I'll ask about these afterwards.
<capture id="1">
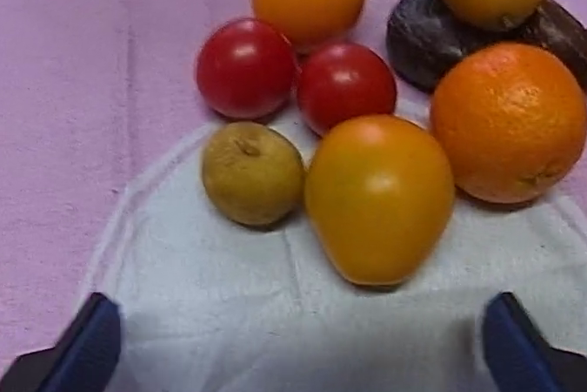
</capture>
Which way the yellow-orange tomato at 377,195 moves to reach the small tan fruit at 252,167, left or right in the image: left.
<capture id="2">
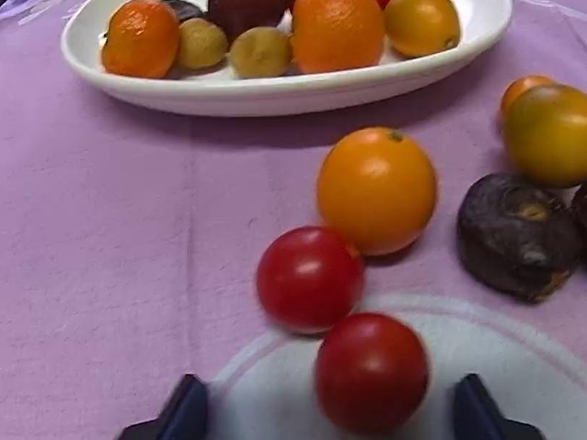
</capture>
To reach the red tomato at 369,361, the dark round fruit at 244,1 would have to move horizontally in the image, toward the right.
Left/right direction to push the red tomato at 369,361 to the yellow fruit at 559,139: right.
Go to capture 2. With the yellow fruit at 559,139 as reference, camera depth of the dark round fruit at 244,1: farther.
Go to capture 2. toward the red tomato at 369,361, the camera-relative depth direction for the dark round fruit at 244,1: closer
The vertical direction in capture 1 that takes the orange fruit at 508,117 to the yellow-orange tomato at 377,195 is down.
